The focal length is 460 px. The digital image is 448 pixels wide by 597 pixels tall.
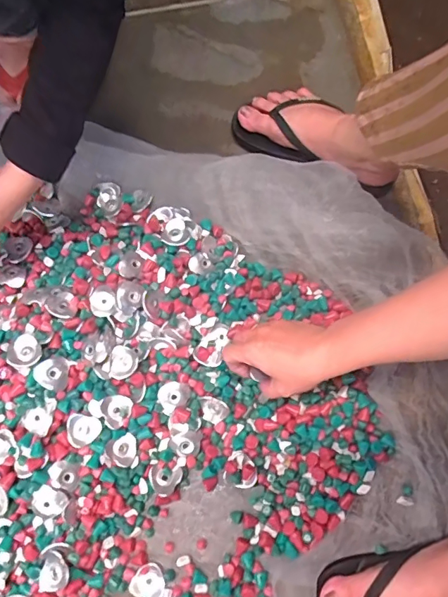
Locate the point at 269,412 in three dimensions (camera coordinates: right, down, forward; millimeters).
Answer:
(52, 130, 526)

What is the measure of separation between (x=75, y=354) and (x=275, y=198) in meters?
0.291

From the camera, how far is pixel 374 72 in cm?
66.9

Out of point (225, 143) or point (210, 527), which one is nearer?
point (210, 527)

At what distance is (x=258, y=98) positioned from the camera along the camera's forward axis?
63.4 cm

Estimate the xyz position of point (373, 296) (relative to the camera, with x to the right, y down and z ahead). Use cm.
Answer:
(16.8, -0.3, 51.9)

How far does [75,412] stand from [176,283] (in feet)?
0.599

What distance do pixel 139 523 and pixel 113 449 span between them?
85mm

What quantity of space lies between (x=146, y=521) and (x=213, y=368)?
18.1 centimetres

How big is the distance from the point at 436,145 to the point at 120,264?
1.151 ft

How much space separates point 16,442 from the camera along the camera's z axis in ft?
1.595

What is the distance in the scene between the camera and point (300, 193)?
1.743 feet

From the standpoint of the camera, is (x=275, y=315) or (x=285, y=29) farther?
(x=285, y=29)

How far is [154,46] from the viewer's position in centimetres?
71.5

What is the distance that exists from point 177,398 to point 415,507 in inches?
11.07

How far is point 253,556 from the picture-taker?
1.616 feet

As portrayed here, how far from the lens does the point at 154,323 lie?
0.544 meters

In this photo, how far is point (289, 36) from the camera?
686 mm

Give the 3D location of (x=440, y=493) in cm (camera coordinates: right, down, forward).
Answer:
(22.3, 20.1, 47.7)

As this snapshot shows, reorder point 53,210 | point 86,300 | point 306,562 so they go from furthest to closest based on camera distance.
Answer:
point 53,210 > point 86,300 > point 306,562

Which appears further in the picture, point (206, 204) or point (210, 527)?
point (206, 204)

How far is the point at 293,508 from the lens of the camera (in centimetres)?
49.8

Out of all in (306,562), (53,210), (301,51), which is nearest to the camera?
(306,562)
